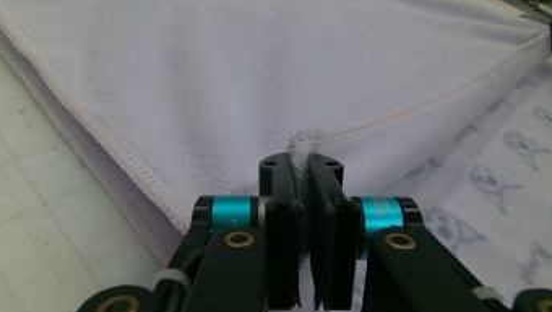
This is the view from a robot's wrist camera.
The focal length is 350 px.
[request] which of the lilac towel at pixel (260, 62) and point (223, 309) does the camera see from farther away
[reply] lilac towel at pixel (260, 62)
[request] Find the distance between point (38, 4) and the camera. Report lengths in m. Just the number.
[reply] 0.182
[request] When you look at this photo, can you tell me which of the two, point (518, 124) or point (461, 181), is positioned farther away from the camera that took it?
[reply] point (518, 124)
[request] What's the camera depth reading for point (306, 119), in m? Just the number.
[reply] 0.180
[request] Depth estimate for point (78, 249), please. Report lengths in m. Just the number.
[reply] 0.111
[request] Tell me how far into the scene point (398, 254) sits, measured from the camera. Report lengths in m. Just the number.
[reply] 0.067
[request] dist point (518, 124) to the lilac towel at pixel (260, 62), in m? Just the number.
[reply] 0.178
